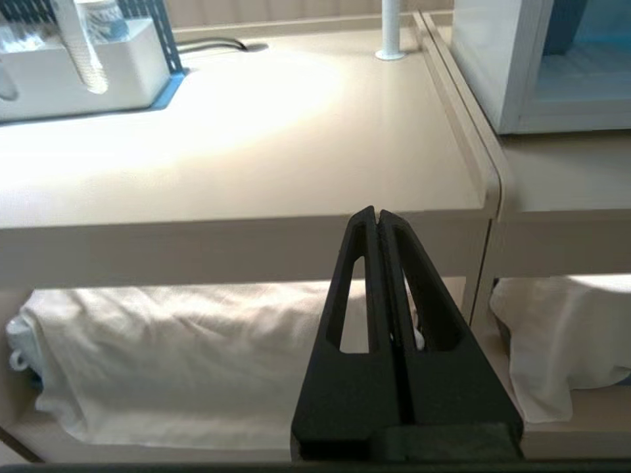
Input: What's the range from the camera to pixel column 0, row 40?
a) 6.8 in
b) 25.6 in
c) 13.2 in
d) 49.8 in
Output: b
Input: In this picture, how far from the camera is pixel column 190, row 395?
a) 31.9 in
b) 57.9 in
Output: a
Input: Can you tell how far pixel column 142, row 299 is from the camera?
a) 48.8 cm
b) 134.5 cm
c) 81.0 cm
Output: c
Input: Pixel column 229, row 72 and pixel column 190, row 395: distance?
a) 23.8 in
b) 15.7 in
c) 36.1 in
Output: a
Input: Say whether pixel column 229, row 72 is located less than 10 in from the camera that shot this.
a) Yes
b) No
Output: b
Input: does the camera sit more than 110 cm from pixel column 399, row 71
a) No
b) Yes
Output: a
